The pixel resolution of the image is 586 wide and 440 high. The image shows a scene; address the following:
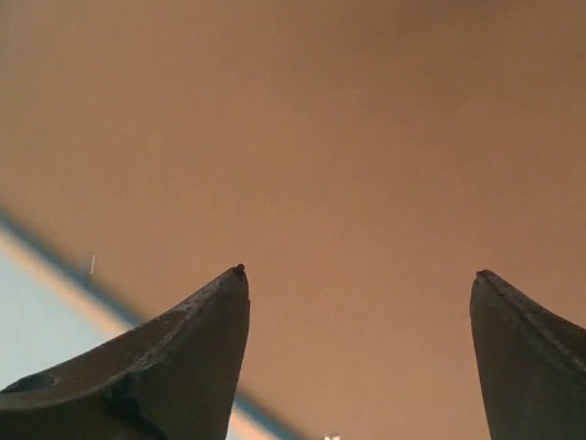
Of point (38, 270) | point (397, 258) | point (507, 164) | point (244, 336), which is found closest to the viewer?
point (244, 336)

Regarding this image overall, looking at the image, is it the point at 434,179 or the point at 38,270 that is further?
the point at 38,270

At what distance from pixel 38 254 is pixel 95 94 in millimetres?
118

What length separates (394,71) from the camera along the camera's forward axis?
0.24 metres

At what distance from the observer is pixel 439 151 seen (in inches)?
9.26

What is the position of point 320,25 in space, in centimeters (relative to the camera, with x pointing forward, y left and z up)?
(25.0, -1.3, 9.0)

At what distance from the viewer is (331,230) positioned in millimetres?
267

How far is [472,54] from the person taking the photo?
220mm

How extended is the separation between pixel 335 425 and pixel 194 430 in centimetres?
21.0

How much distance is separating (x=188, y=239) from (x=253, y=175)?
58 mm

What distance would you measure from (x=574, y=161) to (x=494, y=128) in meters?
0.04

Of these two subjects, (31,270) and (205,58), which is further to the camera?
(31,270)

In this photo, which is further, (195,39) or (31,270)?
(31,270)

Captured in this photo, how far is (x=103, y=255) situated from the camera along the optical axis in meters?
0.34

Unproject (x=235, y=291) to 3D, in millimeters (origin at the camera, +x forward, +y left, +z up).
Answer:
(135, 14, -18)

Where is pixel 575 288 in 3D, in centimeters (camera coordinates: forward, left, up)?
(22.3, -12.4, -3.0)

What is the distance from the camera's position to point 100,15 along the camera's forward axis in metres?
0.31

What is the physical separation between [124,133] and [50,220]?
0.09 m

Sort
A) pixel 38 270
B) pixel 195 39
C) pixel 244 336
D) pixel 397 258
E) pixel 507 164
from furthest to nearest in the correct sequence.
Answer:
pixel 38 270
pixel 195 39
pixel 397 258
pixel 507 164
pixel 244 336

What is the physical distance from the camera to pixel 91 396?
7.0cm

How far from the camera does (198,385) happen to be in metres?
0.11

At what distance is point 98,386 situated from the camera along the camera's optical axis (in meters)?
0.08

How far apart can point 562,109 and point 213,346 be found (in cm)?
17.3
